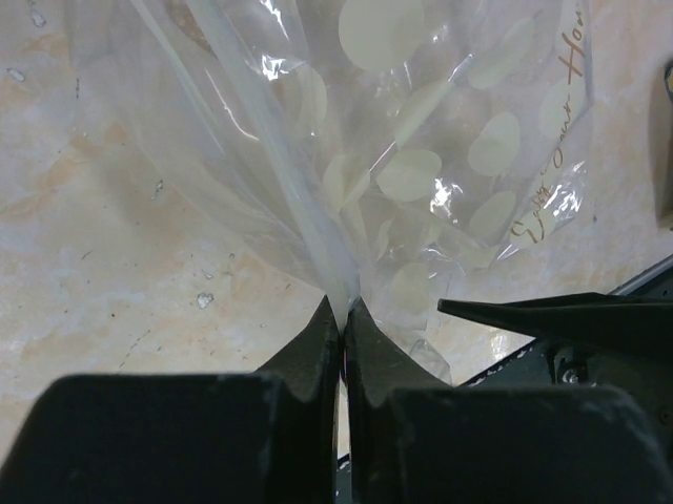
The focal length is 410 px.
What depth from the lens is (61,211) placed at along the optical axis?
0.614 feet

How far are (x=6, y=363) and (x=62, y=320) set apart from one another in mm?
32

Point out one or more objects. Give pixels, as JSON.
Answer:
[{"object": "zip-top bag", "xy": [421, 158]}]

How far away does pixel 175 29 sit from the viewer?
0.183 meters

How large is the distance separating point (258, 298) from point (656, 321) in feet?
0.610

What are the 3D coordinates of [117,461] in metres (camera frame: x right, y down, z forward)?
(-0.017, 0.016, 0.030)

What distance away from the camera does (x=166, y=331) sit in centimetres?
22.4

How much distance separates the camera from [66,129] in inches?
7.03

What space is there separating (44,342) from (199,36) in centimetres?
16.6

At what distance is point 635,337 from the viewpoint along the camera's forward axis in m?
0.130

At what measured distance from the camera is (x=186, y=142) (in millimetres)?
199

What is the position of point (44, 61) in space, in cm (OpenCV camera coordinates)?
(-12.4, -8.0, 16.9)

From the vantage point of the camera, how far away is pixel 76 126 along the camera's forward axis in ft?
0.590

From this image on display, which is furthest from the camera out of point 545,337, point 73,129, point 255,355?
point 255,355

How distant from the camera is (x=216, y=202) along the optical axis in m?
0.213

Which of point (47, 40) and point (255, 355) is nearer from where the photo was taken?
point (47, 40)

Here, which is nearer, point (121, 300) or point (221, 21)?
point (221, 21)

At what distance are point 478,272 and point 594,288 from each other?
0.146 metres
